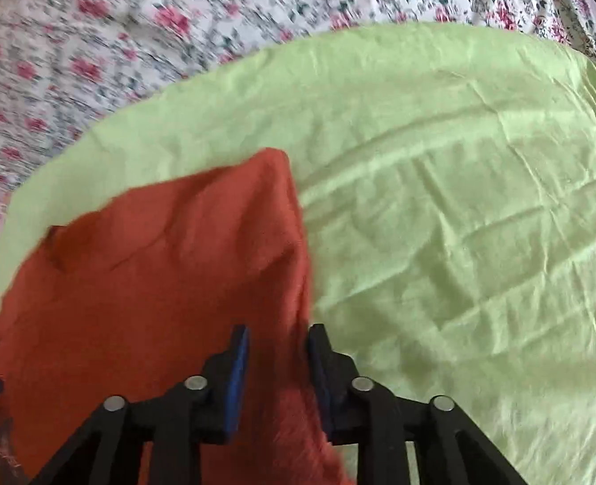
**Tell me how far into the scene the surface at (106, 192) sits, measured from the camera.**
From the lens, the surface at (106, 192) is about 247 millimeters away.

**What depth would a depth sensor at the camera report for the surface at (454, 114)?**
In camera coordinates, the surface at (454, 114) has a depth of 175 millimeters.

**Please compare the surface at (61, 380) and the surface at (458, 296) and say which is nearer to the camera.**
Between the surface at (458, 296) and the surface at (61, 380), the nearer to the camera turns out to be the surface at (458, 296).

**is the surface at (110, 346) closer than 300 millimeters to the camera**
Yep.

